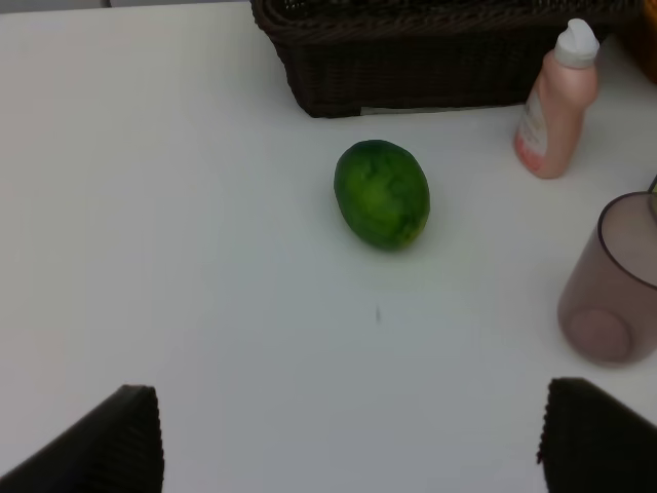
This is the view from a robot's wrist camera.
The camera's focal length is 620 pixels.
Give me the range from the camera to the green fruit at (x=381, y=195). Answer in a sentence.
Seen from the camera, the green fruit at (x=381, y=195) lies at a depth of 16.6 inches.
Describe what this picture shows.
A white surface holds a green fruit, a small pink bottle with a white cap, a pinkish cup and a dark woven basket, with two black gripper fingers showing at the bottom corners.
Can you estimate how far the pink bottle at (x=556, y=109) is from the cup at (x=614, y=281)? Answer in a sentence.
The cup at (x=614, y=281) and the pink bottle at (x=556, y=109) sit about 6.2 inches from each other.
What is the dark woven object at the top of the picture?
It is a basket.
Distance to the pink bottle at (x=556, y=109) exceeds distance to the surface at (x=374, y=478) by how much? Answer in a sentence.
In this image, the pink bottle at (x=556, y=109) is behind the surface at (x=374, y=478) by roughly 3.3 inches.
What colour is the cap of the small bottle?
The cap of the small bottle is white.
